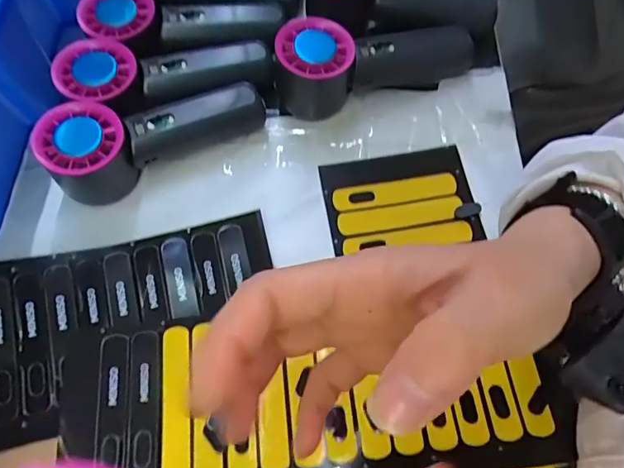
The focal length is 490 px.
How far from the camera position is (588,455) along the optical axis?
247 mm

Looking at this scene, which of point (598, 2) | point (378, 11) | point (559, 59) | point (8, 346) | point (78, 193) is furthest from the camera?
point (559, 59)

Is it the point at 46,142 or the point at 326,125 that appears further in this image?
the point at 326,125

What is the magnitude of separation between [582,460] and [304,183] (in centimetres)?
24.5

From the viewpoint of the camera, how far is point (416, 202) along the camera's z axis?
0.35 metres

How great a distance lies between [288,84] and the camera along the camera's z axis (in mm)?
386

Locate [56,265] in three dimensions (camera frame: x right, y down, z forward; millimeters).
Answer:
(-171, 21, 332)

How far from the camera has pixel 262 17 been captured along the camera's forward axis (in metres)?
0.40

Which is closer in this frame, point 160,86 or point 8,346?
point 8,346

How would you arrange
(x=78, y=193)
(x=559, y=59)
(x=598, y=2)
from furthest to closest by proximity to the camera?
(x=559, y=59)
(x=598, y=2)
(x=78, y=193)

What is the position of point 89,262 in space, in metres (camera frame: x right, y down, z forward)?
(-0.151, 0.019, 0.336)

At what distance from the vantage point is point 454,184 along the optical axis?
356mm

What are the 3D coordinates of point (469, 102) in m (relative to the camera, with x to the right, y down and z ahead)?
(0.126, -0.105, 0.387)

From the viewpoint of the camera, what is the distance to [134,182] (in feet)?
1.19

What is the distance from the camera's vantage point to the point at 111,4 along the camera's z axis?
0.38 metres

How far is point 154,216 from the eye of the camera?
1.244 feet

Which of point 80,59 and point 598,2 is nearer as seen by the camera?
point 80,59

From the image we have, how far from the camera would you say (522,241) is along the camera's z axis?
0.612 feet

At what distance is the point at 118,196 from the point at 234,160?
0.09m

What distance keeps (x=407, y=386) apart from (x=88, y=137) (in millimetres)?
289

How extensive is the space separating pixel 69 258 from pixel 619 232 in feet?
1.06

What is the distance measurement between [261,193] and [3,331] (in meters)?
0.20

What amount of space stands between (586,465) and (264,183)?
0.897 ft
